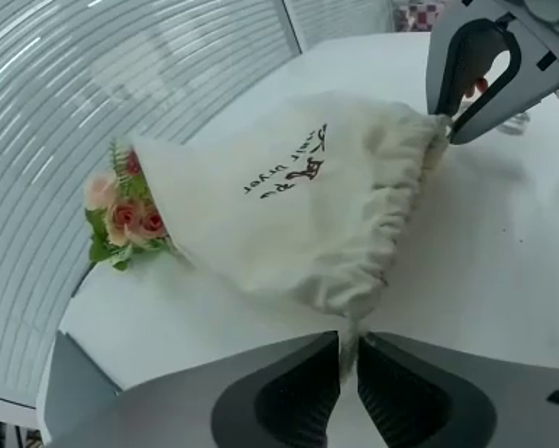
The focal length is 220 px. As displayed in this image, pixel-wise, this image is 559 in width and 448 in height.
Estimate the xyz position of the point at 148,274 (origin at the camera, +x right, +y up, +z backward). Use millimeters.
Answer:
(-143, -53, -230)

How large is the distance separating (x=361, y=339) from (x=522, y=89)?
0.579 ft

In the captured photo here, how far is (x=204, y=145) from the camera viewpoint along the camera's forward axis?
37.3 centimetres

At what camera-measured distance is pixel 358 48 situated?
1.421 ft

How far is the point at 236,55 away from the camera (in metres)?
0.459

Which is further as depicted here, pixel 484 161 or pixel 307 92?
pixel 307 92

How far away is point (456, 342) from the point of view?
0.256 ft

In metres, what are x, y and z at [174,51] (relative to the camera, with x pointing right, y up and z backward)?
(-0.225, 0.326, -0.364)

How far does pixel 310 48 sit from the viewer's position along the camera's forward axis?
590 millimetres

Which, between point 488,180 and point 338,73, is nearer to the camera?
point 488,180

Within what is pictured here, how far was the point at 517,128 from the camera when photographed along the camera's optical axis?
0.397 ft

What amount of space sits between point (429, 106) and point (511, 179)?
0.090 metres

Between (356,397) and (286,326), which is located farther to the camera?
(286,326)

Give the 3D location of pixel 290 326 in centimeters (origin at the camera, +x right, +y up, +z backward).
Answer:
(0.5, -6.4, -13.1)

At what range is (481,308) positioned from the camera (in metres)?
0.079

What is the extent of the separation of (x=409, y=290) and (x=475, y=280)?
41 mm

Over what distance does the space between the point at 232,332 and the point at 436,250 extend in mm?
148

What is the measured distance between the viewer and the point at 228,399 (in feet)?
0.178

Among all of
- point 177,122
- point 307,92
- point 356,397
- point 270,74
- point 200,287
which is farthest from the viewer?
point 270,74

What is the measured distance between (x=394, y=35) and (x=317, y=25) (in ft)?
0.954

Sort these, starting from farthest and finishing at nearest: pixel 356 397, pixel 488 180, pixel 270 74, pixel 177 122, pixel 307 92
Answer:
pixel 270 74 > pixel 177 122 > pixel 307 92 > pixel 488 180 > pixel 356 397

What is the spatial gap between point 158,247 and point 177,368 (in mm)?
123

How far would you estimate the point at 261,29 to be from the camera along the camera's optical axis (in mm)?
473
